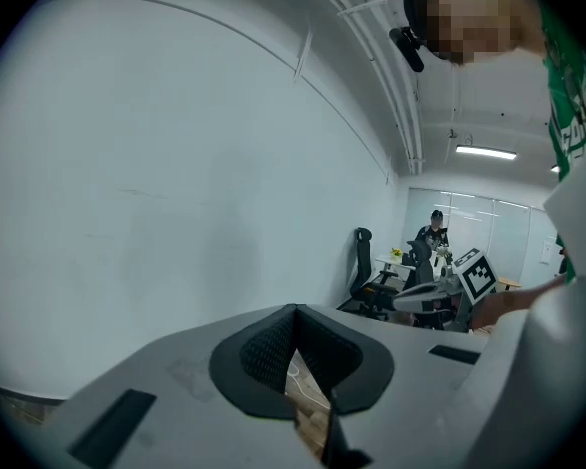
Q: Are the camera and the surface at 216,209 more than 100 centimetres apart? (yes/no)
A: No
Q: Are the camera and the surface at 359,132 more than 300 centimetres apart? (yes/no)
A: No
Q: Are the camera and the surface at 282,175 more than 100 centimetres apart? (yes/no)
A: No
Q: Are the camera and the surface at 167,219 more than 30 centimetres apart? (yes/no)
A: Yes
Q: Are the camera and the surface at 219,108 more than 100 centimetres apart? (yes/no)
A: No
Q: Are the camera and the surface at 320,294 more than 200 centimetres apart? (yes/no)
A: No
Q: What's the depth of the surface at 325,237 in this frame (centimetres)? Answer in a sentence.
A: The surface at 325,237 has a depth from the camera of 124.7 centimetres.
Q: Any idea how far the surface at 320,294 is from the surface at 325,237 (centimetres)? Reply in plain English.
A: Straight-line distance, the surface at 320,294 to the surface at 325,237: 57.2 centimetres.
